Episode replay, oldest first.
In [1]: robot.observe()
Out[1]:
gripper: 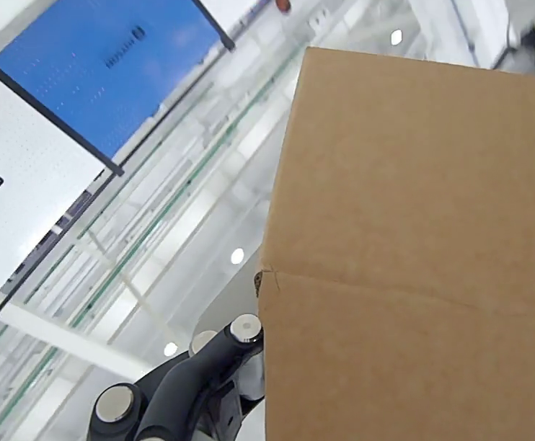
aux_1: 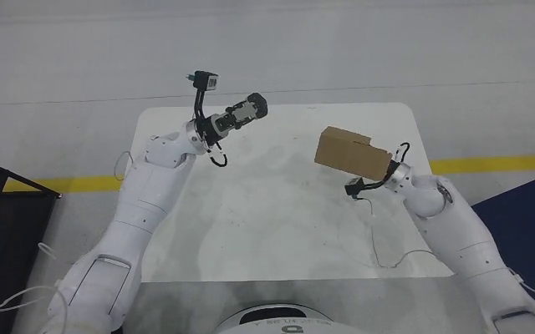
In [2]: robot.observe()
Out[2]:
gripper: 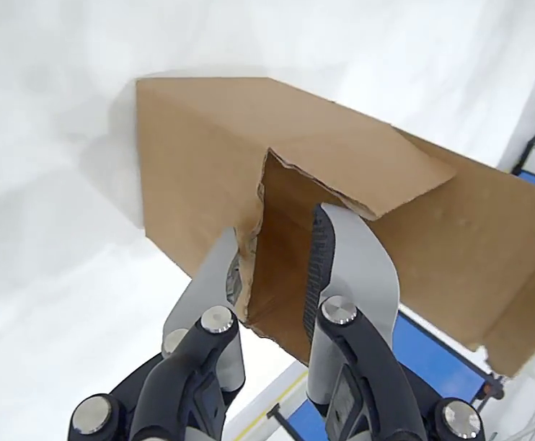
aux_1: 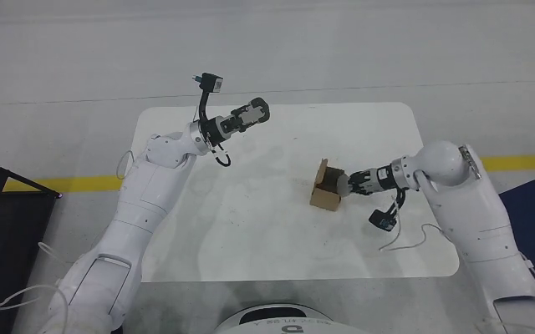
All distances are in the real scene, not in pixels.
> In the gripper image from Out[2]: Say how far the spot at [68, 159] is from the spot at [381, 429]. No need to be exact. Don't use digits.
fifteen centimetres
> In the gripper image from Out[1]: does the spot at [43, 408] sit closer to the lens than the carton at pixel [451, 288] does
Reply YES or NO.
NO
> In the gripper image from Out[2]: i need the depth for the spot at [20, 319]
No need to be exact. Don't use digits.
eighteen centimetres
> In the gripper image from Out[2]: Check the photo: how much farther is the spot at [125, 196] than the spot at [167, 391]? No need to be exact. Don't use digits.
eleven centimetres
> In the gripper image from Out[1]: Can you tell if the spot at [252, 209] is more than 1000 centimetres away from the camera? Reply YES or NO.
NO
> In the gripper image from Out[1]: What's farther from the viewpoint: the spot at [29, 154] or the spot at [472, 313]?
the spot at [29, 154]
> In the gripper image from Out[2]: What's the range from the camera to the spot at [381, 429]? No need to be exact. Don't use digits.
six centimetres
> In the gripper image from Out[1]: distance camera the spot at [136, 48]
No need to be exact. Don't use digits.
two hundred fifty-six centimetres
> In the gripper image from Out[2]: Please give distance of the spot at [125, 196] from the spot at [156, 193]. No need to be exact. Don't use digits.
two centimetres
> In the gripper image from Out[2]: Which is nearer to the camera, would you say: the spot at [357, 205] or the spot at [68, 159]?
the spot at [357, 205]
